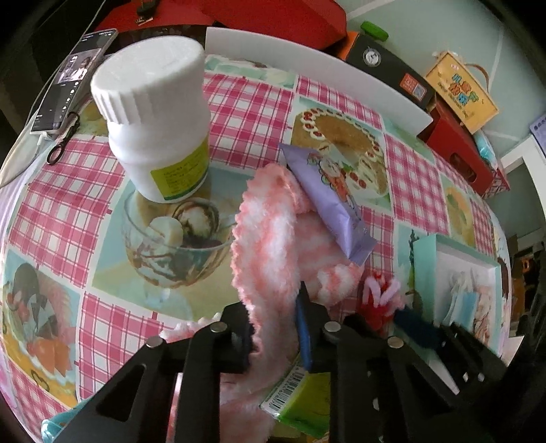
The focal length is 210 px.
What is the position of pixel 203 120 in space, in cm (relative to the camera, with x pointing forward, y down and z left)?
(8.9, -5.7, 3.4)

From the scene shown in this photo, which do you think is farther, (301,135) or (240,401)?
(301,135)

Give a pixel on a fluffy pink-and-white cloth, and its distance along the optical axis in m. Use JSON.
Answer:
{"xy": [273, 245], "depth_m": 0.110}

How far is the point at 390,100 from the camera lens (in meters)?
0.248

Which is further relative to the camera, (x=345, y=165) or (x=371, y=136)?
(x=371, y=136)

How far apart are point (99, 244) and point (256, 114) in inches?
6.95

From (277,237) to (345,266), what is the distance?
0.174 feet

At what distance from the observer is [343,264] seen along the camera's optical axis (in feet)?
0.440

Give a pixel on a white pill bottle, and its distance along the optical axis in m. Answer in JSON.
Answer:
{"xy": [153, 112], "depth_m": 0.060}

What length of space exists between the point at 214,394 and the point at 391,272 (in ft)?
0.564

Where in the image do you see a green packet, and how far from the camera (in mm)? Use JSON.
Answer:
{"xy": [300, 395], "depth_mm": 81}

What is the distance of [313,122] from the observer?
0.628ft

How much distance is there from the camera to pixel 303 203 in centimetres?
13.1

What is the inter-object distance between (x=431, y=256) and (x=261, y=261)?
0.509 feet

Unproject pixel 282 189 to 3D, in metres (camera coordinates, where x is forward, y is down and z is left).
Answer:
(0.128, -0.028, -0.006)

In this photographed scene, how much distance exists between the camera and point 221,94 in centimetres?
17.4

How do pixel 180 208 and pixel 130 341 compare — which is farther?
pixel 180 208

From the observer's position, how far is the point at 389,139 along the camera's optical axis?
221 millimetres

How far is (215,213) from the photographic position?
5.68 inches

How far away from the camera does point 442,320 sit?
16.4cm

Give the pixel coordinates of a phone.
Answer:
(71, 78)
